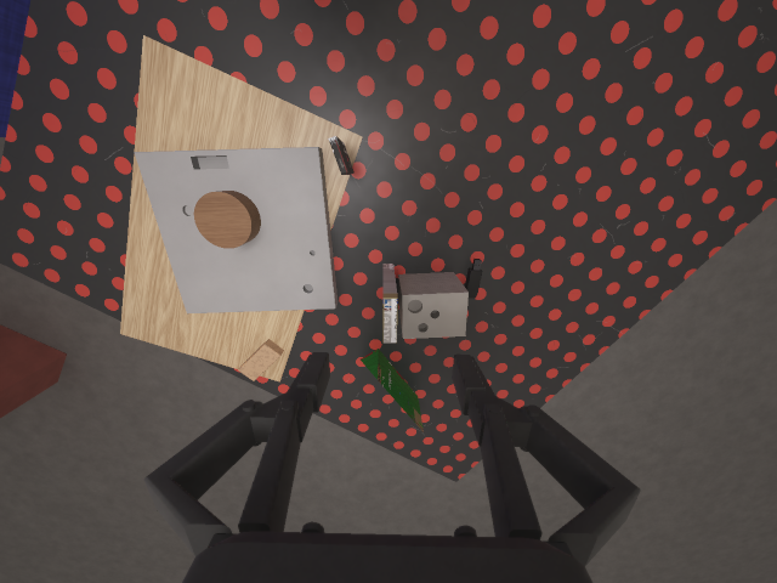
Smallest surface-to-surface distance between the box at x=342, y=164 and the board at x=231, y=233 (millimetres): 16
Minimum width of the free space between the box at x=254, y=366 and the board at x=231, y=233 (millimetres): 47
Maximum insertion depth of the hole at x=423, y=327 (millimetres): 8
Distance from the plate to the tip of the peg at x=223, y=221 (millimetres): 22
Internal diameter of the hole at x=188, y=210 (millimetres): 11
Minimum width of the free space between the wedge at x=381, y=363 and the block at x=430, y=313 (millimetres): 59
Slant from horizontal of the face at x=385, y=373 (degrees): 90
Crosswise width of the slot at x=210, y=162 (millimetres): 11
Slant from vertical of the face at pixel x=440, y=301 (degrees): 90
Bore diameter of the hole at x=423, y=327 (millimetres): 10
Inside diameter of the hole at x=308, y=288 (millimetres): 11
